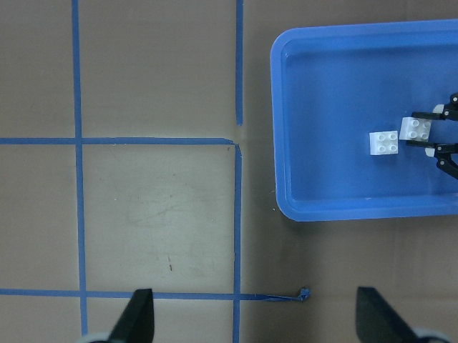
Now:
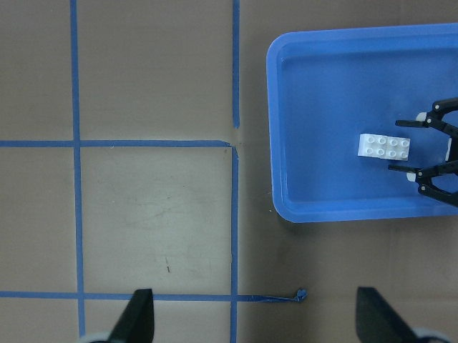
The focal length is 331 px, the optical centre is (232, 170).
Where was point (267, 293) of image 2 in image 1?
[270, 292]
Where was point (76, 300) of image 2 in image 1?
[78, 298]
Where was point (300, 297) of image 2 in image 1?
[303, 296]
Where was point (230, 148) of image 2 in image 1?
[233, 146]
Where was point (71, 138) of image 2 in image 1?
[73, 136]
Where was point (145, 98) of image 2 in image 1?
[147, 95]
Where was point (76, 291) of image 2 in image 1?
[79, 289]
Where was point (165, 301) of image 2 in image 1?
[168, 299]
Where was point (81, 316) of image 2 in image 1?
[84, 314]
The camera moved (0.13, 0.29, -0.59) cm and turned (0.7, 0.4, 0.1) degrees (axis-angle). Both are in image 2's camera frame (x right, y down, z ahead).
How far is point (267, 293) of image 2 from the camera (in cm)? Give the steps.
In image 1: (270, 292)
Lens distortion: small
Corrected for the turn = (270, 292) rotated by (-0.7, -0.4, -0.1) degrees = (268, 296)
Parallax in y = 296 - 293 = 3 px, too small to triangulate
Depth ≈ 51.6 cm
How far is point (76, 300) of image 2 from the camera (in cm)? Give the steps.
In image 1: (78, 298)
Lens distortion: small
Corrected for the turn = (78, 298) rotated by (-0.7, -0.4, -0.1) degrees = (75, 303)
Parallax in y = 303 - 300 = 3 px, too small to triangulate
Depth ≈ 52.6 cm
